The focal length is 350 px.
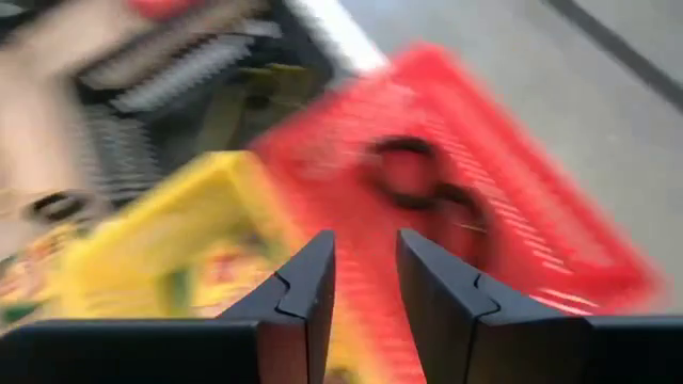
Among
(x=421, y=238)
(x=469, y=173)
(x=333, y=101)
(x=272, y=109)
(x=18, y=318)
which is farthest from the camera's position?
(x=18, y=318)

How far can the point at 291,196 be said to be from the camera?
170mm

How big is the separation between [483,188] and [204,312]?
0.576 ft

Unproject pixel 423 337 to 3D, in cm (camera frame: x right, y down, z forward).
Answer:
(2.1, 3.6, 8.5)

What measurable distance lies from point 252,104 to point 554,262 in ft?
0.724

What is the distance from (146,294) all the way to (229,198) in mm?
79

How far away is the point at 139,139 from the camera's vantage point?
275 millimetres

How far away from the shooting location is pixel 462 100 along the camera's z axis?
0.599ft

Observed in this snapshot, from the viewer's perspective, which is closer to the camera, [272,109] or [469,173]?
[469,173]

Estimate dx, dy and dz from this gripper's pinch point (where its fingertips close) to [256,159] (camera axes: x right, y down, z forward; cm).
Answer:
(-5.3, -3.4, 7.1)

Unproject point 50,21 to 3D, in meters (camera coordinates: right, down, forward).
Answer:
(-0.427, -0.249, 0.508)

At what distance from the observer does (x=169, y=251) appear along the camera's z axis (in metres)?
0.200

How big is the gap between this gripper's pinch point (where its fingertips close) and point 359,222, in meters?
0.104

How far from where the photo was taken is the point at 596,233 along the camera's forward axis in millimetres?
153

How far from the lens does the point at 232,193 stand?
0.624 ft

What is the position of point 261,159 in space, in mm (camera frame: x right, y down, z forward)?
(-40, -16, 179)

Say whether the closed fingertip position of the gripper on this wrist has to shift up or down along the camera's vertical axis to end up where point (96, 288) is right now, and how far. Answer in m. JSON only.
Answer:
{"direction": "down", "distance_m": 0.033}

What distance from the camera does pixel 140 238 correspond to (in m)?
0.182

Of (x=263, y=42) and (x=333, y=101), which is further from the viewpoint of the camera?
(x=263, y=42)

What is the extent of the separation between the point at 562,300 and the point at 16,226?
0.550 meters

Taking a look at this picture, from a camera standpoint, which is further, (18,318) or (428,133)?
(18,318)

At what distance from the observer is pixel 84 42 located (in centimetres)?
48.7

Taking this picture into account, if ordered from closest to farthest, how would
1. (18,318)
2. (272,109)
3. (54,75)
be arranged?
(272,109) → (18,318) → (54,75)

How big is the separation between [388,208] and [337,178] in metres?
0.036

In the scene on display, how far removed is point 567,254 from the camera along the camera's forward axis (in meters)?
0.170

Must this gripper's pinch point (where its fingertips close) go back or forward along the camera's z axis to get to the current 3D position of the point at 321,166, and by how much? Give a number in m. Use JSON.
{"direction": "forward", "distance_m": 0.089}

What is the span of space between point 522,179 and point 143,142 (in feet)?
0.878
